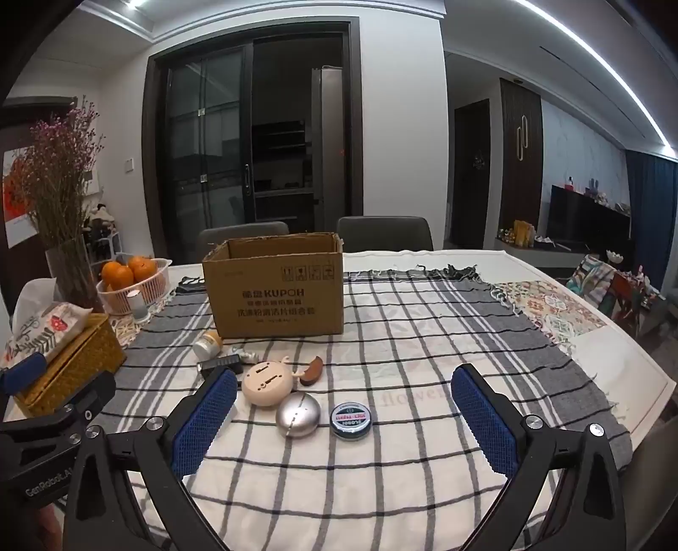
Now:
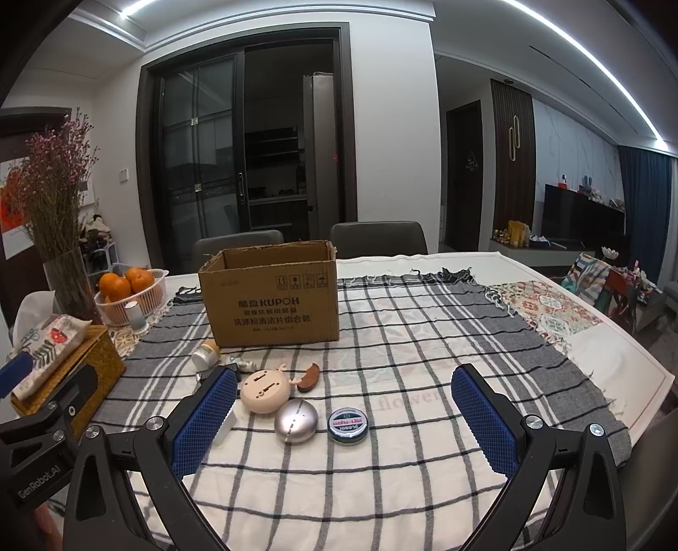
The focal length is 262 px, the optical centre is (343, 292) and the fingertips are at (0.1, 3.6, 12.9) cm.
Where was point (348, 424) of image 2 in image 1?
[352, 419]
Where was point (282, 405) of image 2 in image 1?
[284, 398]
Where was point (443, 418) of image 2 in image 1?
[447, 416]
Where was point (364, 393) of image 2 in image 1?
[367, 388]
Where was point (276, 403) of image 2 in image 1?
[278, 396]
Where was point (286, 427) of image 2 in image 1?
[287, 420]
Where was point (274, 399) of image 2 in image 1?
[276, 392]
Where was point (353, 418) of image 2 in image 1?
[356, 413]
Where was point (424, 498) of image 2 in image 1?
[426, 497]
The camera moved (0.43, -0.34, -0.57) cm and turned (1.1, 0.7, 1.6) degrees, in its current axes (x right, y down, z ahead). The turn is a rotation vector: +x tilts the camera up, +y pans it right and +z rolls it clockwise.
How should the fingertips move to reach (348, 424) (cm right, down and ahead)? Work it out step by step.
In image 1: (352, 419)
Lens distortion: small
Corrected for the turn = (352, 419) rotated by (-1.1, -0.7, -1.6) degrees = (353, 425)
Parallax in x = 353 - 348 = 5 px, too small to triangulate
Estimated depth ≈ 27.8 cm
Right of the camera ≈ 0.7 cm
Down from the camera ≈ 15.4 cm
From the fingertips = (right, down, depth) - fingertips = (0.7, 15.4, 27.8) - (0.1, 3.6, 12.9) = (0.6, 11.8, 14.9) cm
Between the fingers? no
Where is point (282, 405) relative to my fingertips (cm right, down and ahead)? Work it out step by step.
In image 1: (284, 398)
Lens distortion: small
Corrected for the turn = (284, 398) rotated by (-1.1, -0.7, -1.6) degrees = (283, 406)
Parallax in x = 283 - 282 = 1 px, too small to triangulate
Estimated depth ≈ 30.6 cm
Right of the camera ≈ -7.8 cm
Down from the camera ≈ 14.5 cm
From the fingertips = (right, down, depth) - fingertips = (-7.8, 14.5, 30.6) - (0.1, 3.6, 12.9) = (-7.9, 10.9, 17.7) cm
Between the fingers? no
